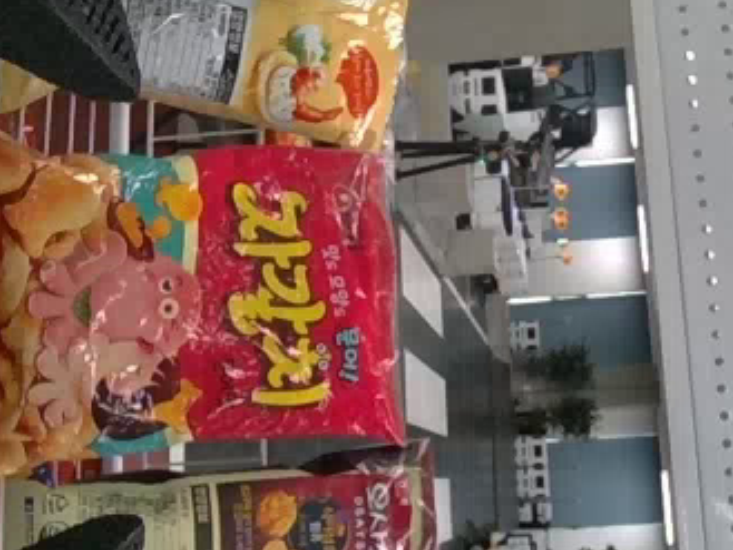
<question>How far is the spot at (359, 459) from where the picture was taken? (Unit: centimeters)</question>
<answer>Close to 51.1cm.</answer>
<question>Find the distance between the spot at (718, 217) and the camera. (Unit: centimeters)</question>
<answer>It's 49.4cm away.</answer>
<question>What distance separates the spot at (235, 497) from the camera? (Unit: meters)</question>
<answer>Its depth is about 0.470m.</answer>
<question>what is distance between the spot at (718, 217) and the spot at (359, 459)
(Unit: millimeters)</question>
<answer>253mm or so.</answer>
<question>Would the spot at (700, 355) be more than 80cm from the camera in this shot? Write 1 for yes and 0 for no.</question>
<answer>0</answer>
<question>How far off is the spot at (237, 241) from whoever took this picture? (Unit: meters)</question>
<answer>The camera is 0.482m from the spot at (237, 241).</answer>
